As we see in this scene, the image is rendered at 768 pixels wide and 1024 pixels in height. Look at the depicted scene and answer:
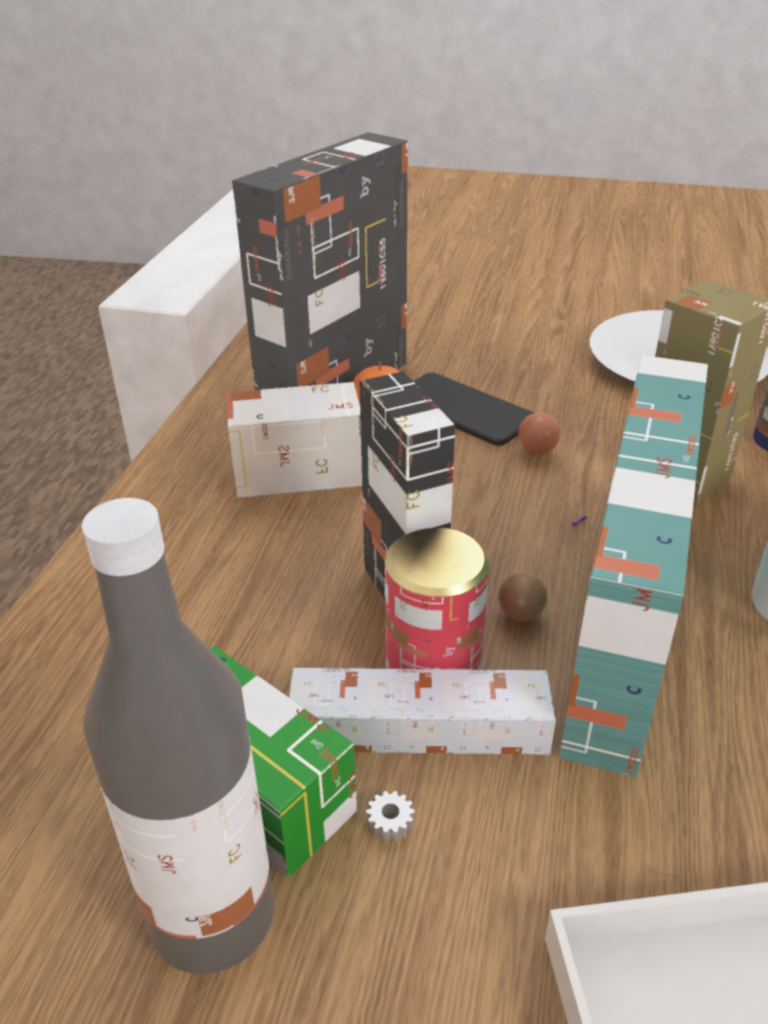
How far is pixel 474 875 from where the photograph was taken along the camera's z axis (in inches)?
22.43

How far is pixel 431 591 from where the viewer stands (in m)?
0.62

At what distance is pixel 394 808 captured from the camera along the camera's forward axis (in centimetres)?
60.1

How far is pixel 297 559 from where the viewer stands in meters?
0.81

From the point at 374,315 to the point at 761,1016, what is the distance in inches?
29.33

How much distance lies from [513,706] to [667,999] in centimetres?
19.6

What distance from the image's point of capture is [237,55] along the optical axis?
3.20 metres

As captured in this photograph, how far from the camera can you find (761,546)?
822mm

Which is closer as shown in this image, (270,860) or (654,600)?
(654,600)

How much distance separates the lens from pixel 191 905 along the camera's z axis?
0.48 meters

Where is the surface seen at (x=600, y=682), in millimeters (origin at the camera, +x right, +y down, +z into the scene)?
(139, 109, 584)

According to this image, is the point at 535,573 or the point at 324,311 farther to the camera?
the point at 324,311

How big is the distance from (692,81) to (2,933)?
323.4 centimetres

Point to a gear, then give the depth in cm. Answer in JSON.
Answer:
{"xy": [390, 825], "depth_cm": 58.5}

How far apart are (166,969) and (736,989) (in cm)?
32.3

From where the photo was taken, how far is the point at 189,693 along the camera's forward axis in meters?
0.41

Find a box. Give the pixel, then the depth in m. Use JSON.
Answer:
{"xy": [431, 708], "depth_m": 0.628}

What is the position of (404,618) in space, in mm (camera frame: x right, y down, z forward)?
(14, 75, 642)

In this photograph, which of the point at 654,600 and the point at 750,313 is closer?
the point at 654,600
